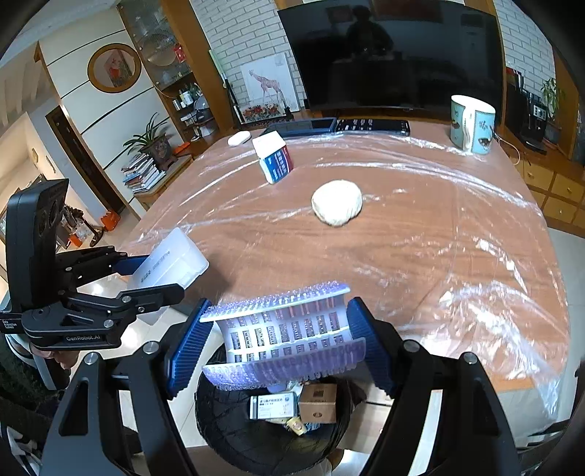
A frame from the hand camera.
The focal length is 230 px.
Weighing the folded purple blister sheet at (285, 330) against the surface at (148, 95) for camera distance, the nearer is the folded purple blister sheet at (285, 330).
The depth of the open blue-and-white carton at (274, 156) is 30.3 cm.
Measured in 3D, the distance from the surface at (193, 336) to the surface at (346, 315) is 7.2 cm.
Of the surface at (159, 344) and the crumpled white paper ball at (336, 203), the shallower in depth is the surface at (159, 344).
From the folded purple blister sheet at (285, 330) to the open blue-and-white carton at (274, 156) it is 26.5 cm.
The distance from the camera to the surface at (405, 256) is 18.6 cm.
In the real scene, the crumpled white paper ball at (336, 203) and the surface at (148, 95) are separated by 215.6 cm, point to point.
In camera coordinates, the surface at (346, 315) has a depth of 10.3 cm.
